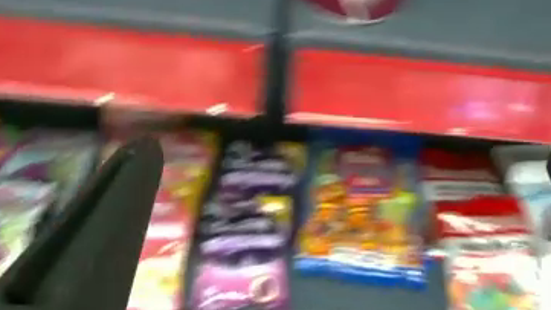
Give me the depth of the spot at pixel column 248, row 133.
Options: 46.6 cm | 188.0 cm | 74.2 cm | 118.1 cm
74.2 cm

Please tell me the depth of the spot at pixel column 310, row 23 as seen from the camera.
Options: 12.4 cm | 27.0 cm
27.0 cm

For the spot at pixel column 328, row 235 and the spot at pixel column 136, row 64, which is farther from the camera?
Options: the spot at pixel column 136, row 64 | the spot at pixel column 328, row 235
the spot at pixel column 328, row 235

